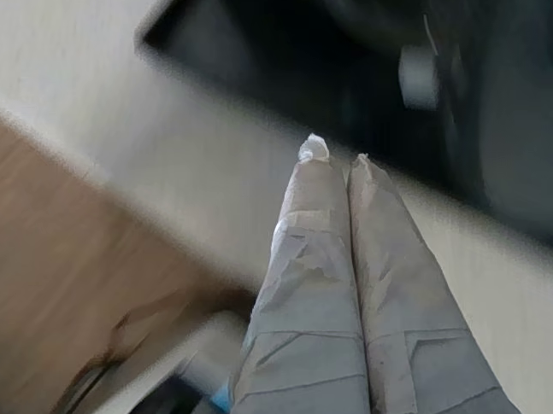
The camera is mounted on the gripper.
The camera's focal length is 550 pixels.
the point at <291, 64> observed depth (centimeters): 34.3
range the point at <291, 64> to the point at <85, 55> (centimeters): 15.4
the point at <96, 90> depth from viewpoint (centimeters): 38.3
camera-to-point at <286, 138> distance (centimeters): 33.7
